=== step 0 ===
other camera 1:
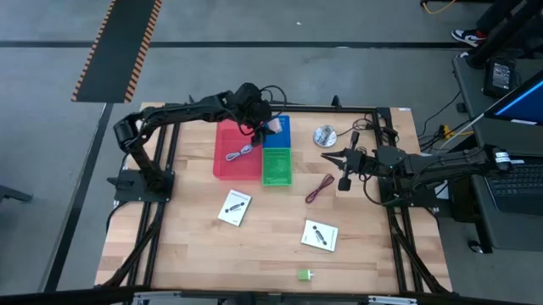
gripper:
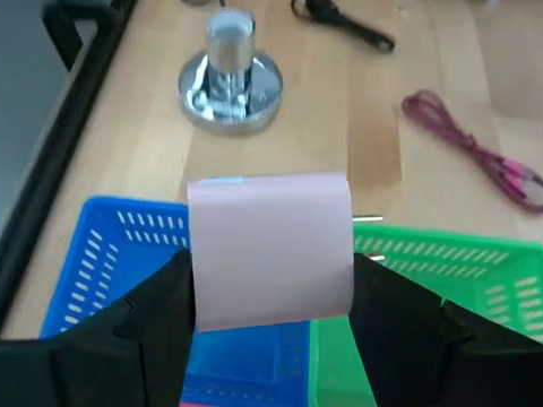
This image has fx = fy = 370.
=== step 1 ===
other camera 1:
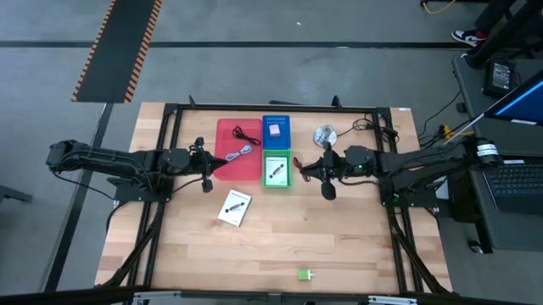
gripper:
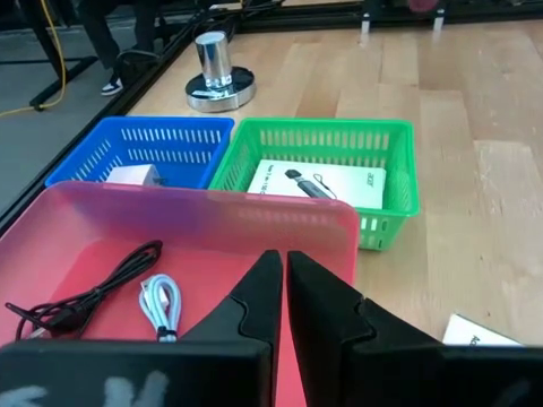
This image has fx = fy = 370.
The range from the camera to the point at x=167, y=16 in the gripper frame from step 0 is 39.8 cm.
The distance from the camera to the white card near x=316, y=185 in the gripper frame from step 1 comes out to 33.2 cm.
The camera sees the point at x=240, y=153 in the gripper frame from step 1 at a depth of 33.4 cm.
